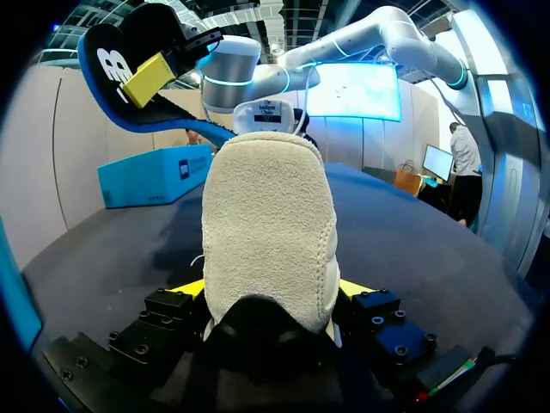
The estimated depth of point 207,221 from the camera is 8.5 centimetres.
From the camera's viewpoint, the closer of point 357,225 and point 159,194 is point 357,225.
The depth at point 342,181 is 55.3 centimetres.
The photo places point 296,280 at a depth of 7.4 centimetres.
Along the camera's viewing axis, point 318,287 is 7.5 centimetres out.
